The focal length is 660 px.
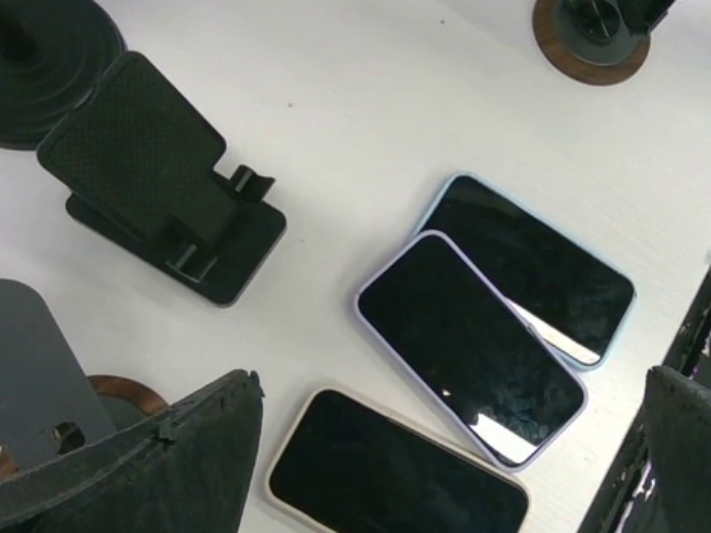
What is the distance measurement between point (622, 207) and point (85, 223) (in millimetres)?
350

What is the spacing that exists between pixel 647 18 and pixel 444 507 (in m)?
0.333

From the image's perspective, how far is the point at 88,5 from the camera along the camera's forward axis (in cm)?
45.3

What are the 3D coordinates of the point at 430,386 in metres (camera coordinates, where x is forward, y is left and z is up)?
(0.397, -0.047, -0.073)

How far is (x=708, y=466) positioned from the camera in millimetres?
100

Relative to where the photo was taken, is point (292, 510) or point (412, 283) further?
point (412, 283)

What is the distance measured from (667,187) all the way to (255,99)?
297 mm

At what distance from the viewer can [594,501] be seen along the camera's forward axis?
39.5 centimetres

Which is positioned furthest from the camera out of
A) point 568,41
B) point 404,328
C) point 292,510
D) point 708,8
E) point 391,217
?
point 708,8

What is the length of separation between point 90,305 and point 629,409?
342 mm

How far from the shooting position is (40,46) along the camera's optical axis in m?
0.436

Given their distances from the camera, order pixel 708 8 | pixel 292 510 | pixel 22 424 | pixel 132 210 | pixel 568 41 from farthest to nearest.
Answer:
pixel 708 8 → pixel 568 41 → pixel 292 510 → pixel 132 210 → pixel 22 424

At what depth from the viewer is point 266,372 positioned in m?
0.405

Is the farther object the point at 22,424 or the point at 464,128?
the point at 464,128

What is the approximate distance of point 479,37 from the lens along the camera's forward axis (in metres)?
0.478

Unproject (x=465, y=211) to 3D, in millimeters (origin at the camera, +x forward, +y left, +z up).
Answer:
(430, -73, 36)

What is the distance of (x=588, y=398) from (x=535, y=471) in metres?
0.060

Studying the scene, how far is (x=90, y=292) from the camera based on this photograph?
16.23 inches

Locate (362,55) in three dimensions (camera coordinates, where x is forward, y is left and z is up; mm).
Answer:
(467, -7, 146)

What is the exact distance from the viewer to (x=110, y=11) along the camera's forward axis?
1.518 ft

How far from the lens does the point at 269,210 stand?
0.425 m

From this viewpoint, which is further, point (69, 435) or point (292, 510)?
point (292, 510)

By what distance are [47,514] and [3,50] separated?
16.28 inches
